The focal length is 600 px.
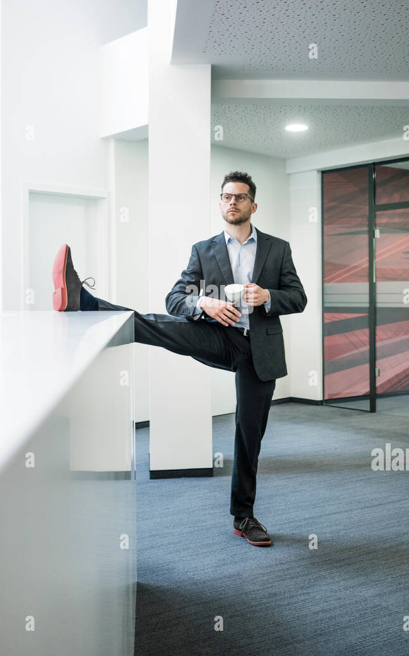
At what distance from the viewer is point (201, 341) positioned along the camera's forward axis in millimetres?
2589

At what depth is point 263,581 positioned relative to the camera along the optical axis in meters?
2.23

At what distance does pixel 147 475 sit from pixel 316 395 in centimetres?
295

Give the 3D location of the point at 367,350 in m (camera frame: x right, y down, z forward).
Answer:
(1.59, 0.22, 5.87)

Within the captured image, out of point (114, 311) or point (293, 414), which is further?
point (293, 414)

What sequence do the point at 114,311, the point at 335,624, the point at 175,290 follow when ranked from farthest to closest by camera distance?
the point at 175,290 → the point at 114,311 → the point at 335,624

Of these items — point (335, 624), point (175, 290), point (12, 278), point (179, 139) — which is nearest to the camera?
point (335, 624)

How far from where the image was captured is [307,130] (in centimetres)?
514

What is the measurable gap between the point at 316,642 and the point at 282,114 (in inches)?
150

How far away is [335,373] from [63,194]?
3170mm

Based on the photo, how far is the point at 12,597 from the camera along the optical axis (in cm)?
20

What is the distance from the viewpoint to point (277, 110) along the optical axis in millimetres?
4530

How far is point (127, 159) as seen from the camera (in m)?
5.22

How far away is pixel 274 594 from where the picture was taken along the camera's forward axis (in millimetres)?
2130

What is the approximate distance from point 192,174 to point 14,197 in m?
1.67

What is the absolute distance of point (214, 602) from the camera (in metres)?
2.08

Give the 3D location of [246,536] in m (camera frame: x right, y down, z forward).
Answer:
(0.18, 0.89, 2.59)

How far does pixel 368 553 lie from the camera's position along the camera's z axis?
2483 millimetres

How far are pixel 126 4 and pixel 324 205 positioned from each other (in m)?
2.65

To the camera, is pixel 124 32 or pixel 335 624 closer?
pixel 335 624

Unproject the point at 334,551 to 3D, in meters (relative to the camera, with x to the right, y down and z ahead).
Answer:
(0.54, 0.93, 2.50)

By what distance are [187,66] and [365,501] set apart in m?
2.69
